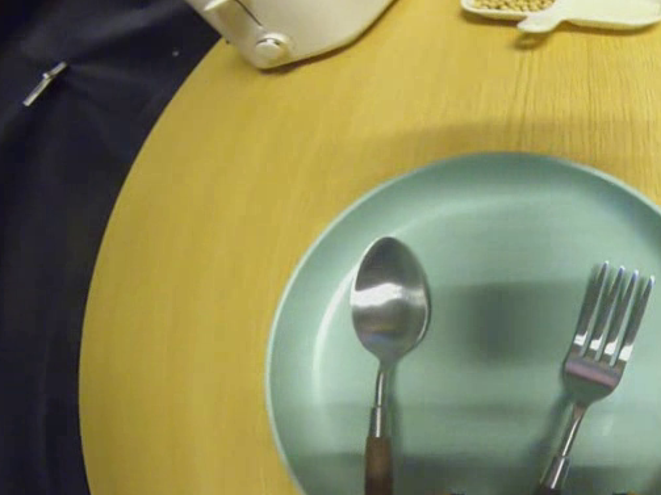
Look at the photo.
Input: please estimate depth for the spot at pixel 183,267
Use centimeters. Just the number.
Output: 34.9
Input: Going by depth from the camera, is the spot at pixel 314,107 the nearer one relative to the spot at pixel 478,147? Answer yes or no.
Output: No.
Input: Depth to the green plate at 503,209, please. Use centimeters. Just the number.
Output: 19.1
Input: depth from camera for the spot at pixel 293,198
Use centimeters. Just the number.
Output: 29.9
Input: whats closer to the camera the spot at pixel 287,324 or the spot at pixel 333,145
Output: spot at pixel 287,324
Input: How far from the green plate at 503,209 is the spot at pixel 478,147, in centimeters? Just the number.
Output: 5.9
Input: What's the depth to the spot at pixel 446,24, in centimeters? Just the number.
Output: 31.8
